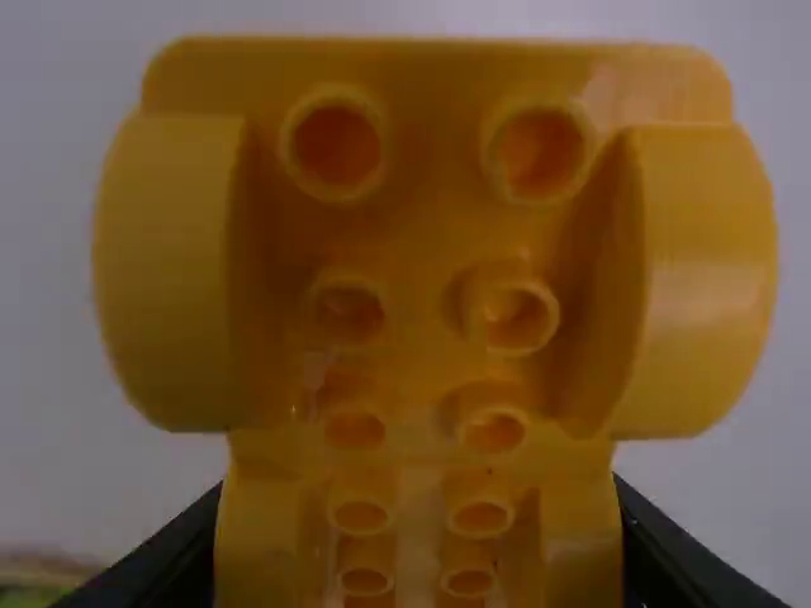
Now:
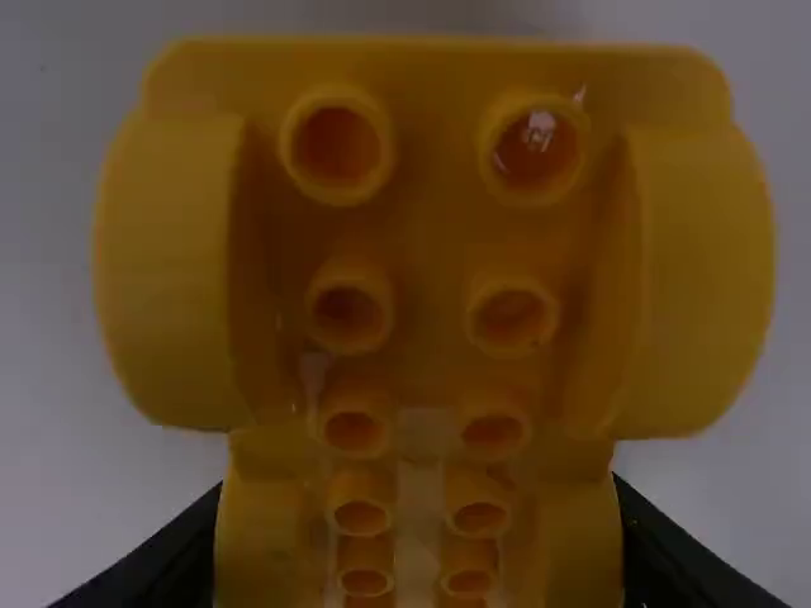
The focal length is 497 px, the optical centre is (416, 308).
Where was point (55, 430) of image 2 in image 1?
out of view
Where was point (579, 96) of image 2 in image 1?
moved
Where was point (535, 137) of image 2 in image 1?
moved
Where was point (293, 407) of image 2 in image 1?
on the gripper
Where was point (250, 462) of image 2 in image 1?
on the gripper
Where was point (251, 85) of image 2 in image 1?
moved
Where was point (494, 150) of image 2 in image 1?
moved
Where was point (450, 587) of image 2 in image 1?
moved
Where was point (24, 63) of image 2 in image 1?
out of view
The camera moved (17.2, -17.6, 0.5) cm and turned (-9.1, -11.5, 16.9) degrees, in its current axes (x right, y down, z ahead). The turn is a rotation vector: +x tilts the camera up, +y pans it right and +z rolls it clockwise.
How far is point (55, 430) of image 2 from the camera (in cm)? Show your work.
Same point in image 1: out of view, so can't triangulate
Depth by eye: about 10.5 cm
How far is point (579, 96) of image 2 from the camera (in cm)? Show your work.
Same point in image 1: it moved, so can't triangulate
Depth by eye: about 4.9 cm
